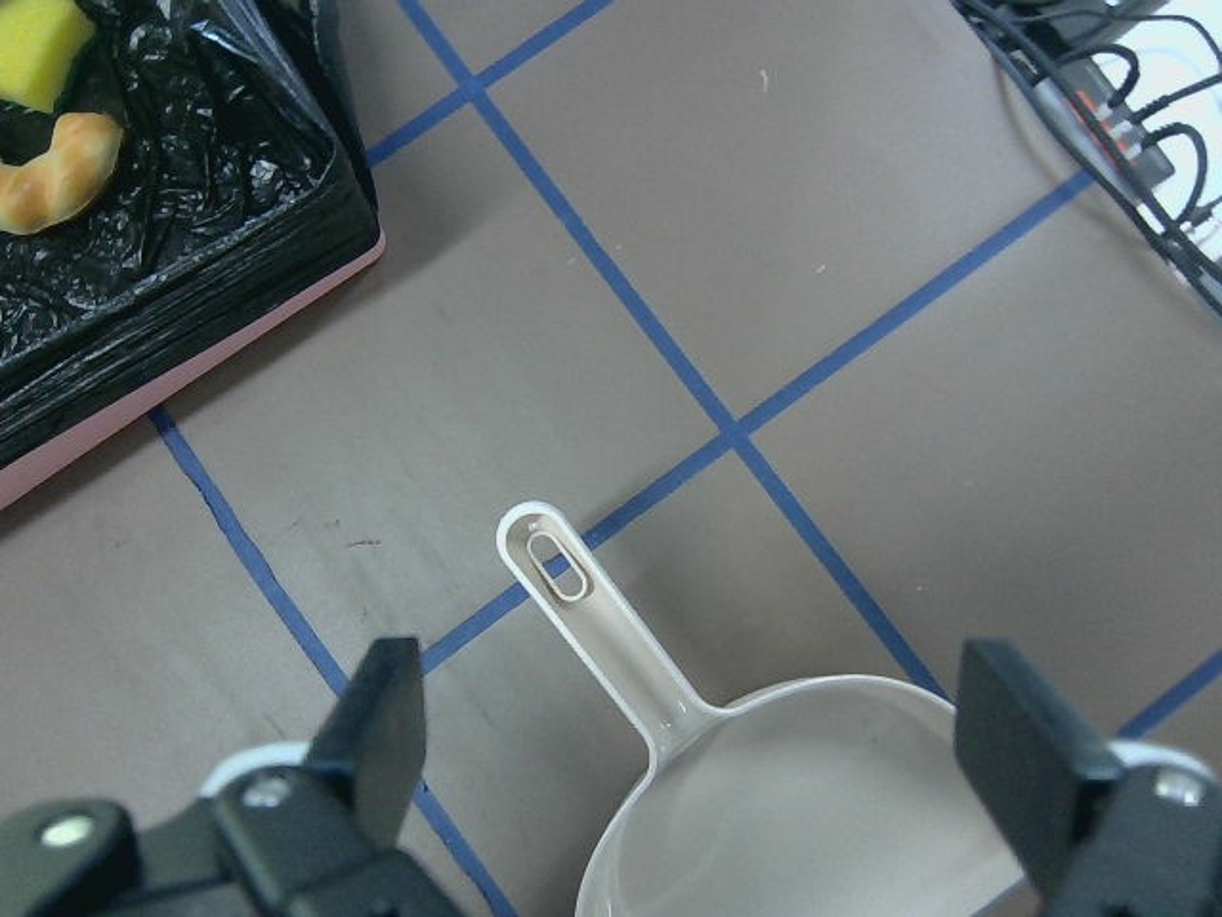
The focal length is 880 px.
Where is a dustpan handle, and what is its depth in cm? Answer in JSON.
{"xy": [583, 602], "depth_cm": 45.3}
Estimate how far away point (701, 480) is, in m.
0.461
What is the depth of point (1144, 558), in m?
0.448
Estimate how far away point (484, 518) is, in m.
0.458
